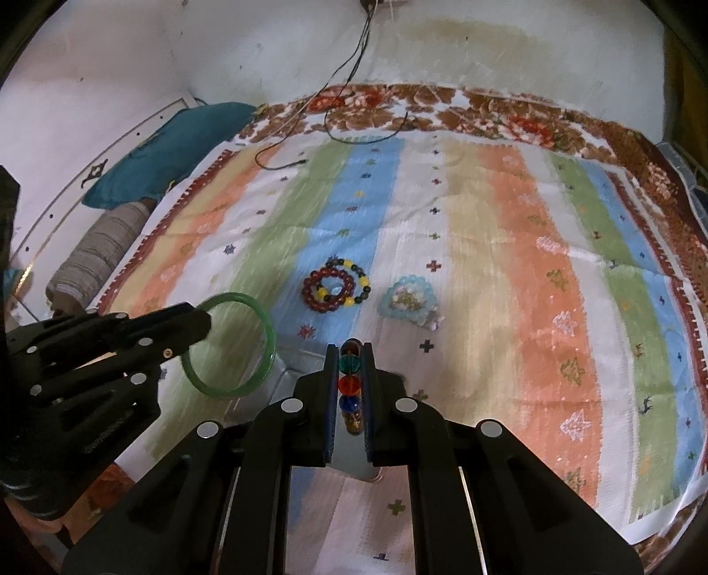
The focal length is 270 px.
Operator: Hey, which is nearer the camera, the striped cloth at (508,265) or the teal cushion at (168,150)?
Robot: The closer one is the striped cloth.
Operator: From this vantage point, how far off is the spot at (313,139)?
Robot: The camera is 67.6 cm from the spot at (313,139).
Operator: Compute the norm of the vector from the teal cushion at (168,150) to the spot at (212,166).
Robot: That's roughly 17.5 cm.
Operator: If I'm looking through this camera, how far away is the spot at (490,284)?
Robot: It's about 31.9 cm away.
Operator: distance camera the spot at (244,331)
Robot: It's about 33.0 cm away.
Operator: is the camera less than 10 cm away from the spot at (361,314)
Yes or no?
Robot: no
